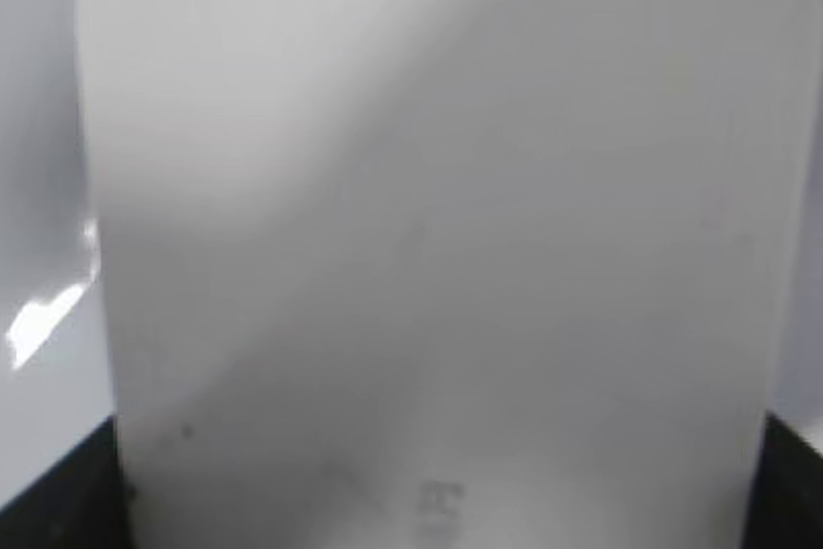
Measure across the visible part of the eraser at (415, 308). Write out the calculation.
Real size ≈ 6.1 cm
Opposite edges: (105, 308), (782, 308)
Size in pixels = 782 - 105 = 677 px
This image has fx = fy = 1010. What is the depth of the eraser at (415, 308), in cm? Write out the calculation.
Distance from the camera = focal length * real size / size in pixels = 1010 * 6.1 / 677 = 9.1 cm
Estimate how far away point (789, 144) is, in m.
0.084
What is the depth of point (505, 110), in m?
0.083
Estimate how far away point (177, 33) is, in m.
0.082
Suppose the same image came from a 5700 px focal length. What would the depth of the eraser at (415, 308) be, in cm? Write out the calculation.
Distance from the camera = focal length * real size / size in pixels = 5700 * 6.1 / 677 = 51.4 cm
